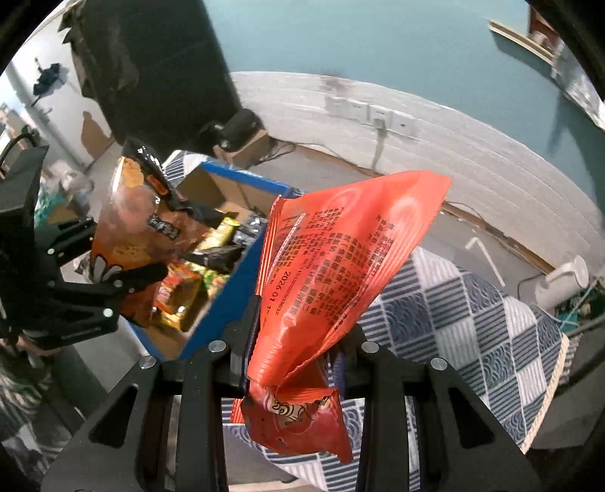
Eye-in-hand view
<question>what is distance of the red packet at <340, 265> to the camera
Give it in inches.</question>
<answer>3.1</answer>
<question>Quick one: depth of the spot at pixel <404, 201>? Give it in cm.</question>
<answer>8.1</answer>
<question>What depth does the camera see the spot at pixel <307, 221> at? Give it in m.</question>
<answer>0.105</answer>
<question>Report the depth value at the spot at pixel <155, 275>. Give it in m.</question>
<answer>0.164</answer>
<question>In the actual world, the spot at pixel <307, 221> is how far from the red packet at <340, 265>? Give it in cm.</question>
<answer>3.4</answer>
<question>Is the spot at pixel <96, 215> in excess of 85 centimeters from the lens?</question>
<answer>yes</answer>
